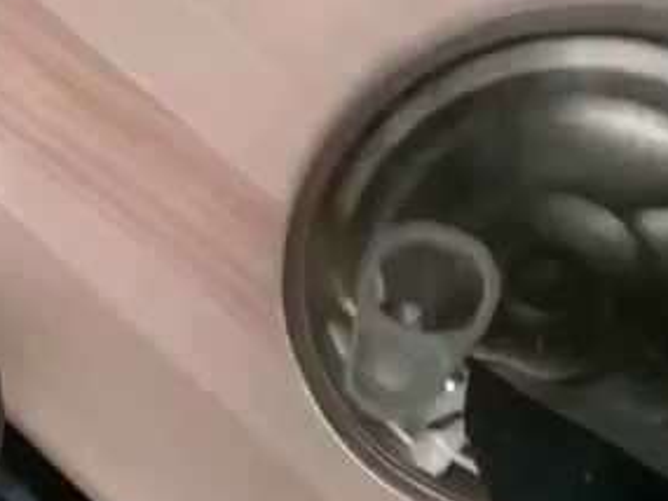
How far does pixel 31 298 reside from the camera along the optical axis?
18.7cm

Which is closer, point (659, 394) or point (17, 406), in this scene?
point (659, 394)

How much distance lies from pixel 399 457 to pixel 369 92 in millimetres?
81

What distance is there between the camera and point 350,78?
0.166 metres

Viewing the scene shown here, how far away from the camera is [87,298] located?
185mm

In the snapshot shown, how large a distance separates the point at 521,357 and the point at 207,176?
0.077m

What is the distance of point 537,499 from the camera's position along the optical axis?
3.78 inches

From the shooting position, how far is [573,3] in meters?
0.158

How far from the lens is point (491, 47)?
0.161 m

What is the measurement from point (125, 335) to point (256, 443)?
0.137 feet

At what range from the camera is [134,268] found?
18.1 cm

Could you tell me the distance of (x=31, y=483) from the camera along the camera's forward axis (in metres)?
0.195

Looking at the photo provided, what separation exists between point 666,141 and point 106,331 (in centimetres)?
12.7

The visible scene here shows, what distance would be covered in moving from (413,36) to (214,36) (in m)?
0.043

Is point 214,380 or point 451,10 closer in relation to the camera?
point 451,10

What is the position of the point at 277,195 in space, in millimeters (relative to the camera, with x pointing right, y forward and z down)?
(-13, 173, -12)

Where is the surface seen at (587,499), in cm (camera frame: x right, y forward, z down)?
(2.6, 8.8, 2.7)

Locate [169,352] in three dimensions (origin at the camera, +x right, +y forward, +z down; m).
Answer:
(-0.041, 0.183, 0.025)

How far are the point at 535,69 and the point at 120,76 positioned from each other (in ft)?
0.291

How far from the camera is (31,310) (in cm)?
18.8

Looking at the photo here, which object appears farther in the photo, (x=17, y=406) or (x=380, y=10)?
(x=17, y=406)
